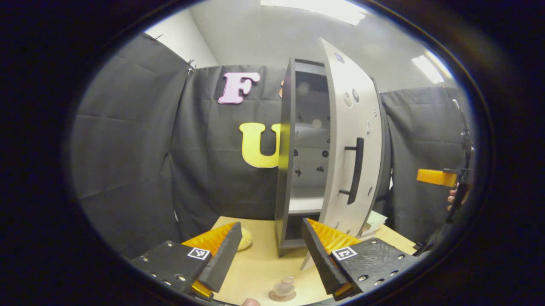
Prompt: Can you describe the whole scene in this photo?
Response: A tall dark grey cabinet stands open on a light-coloured table, its pale door swung out and fitted with a black handle. Behind it hang black curtains with a pink letter F and a yellow letter U on them. Two gripper fingers with orange ridged pads and black-and-white markers reach in from the bottom of the fisheye view, and another orange-tipped device is at the right.

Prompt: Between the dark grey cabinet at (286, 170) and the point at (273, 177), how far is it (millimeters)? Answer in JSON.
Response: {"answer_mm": 406}

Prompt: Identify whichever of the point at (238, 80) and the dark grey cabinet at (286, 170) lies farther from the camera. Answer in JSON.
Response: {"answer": "point at (238, 80)"}

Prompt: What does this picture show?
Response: It shows a fisheye view of a gripper in front of an open grey cabinet on a table, with black curtains and colourful letters behind it.

